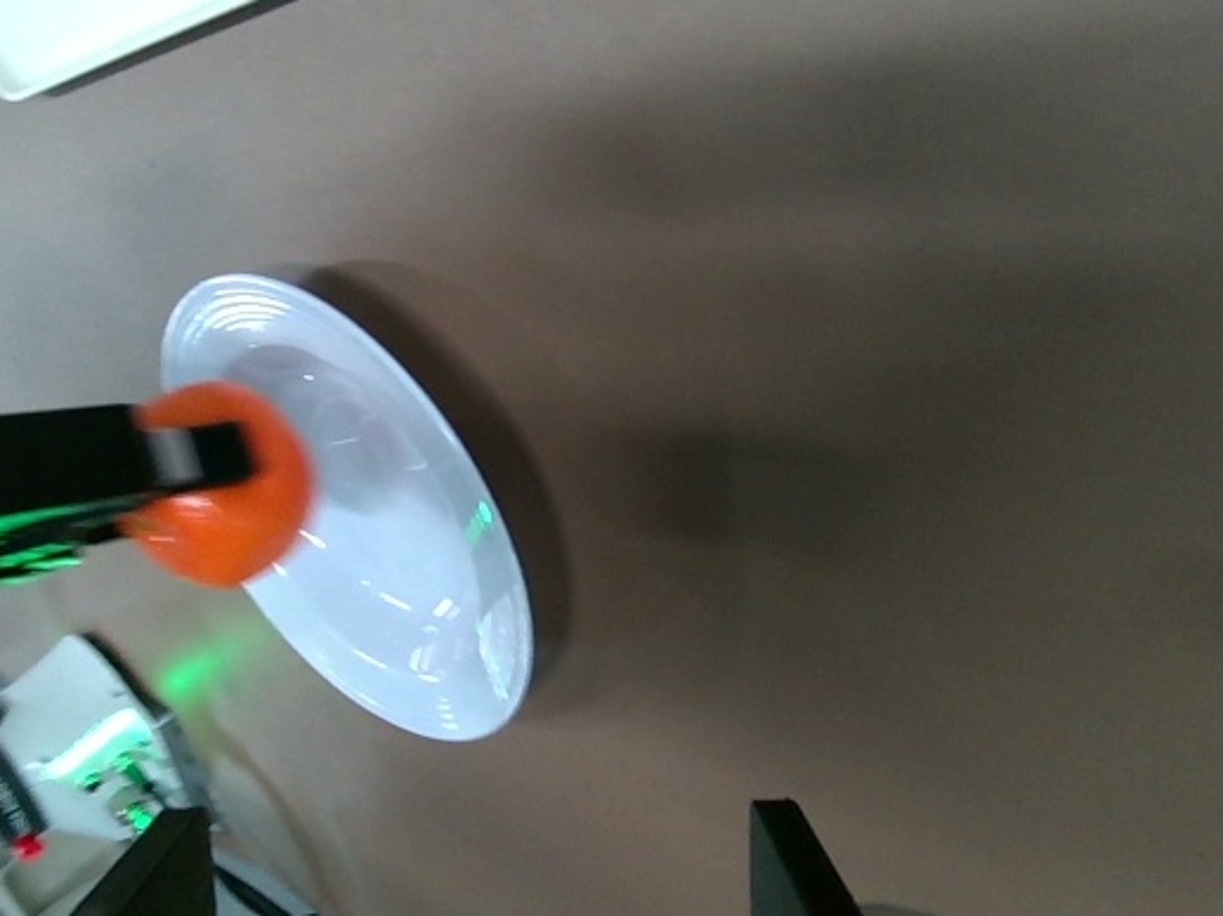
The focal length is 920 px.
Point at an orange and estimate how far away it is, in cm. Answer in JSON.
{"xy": [227, 492], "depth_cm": 32.6}
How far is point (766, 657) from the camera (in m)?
0.306
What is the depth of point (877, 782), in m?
0.299
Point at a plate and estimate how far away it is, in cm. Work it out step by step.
Pixel: (388, 563)
Opposite edges: (243, 273), (461, 740)
Apparent span = √((461 - 243)² + (740 - 273)²) = 515 px
Physical span ≈ 20.9 cm
Distance = focal length × physical span / apparent span = 920 × 20.9 / 515 = 37.3 cm
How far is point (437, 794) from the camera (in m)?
0.525
